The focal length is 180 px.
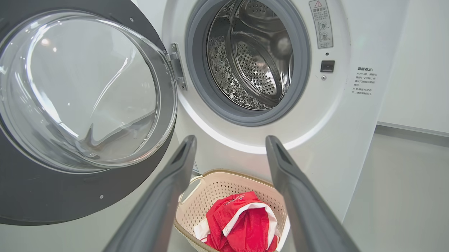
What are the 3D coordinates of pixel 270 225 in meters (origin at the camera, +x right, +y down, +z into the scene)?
(0.117, 0.255, 0.457)

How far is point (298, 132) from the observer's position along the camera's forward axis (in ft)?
1.34

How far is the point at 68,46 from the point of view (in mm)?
264

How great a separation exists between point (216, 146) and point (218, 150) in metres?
0.01

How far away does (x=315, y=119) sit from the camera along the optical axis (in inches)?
14.60

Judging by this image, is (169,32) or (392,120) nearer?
(169,32)

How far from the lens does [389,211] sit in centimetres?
52.3

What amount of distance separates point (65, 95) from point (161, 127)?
20.1 cm

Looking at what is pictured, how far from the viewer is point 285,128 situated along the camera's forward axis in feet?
1.40

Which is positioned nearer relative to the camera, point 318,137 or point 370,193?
point 318,137

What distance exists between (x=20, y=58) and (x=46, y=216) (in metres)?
0.23

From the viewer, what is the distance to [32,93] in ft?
0.76

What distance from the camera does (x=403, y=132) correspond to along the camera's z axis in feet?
2.74

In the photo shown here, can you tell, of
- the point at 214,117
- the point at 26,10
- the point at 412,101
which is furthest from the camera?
the point at 412,101

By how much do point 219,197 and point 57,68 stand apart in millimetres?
535

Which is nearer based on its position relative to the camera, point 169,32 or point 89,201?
point 89,201

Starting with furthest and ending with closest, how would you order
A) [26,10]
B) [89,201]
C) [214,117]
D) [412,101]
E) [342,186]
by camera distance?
[412,101]
[214,117]
[342,186]
[89,201]
[26,10]

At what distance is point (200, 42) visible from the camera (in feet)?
1.51

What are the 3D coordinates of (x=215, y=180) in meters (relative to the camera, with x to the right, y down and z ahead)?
(-0.033, 0.180, 0.587)

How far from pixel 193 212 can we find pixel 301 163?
340mm

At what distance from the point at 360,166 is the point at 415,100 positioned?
2.179 feet

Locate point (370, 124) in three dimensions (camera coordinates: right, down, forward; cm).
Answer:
(25.1, -0.2, 30.6)

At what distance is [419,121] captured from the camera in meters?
0.74
